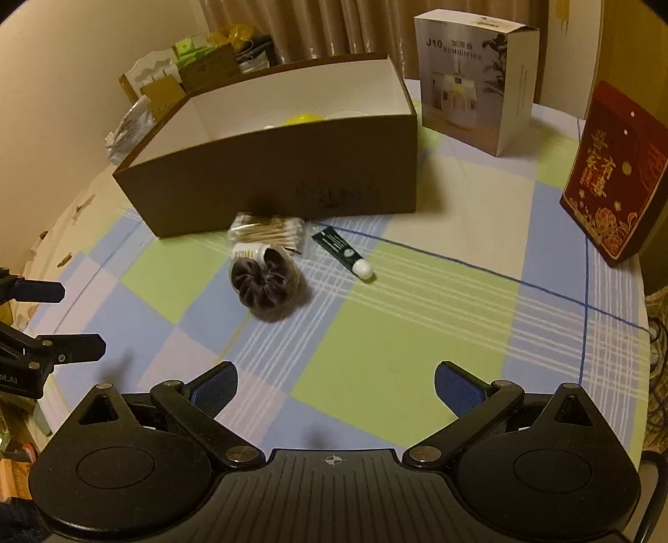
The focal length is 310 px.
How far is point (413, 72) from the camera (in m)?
1.222
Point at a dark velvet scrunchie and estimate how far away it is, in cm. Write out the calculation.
Pixel: (263, 289)
Endpoints: (256, 261), (272, 309)
Size in the image = sqrt((272 - 256)^2 + (309 - 261)^2) = 51 px
Actual size ≈ 4.7 cm
Distance from the camera = focal length * actual size / size in the image = 310 * 4.7 / 51 = 28.6 cm
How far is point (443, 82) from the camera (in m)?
0.334
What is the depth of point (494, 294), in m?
0.255
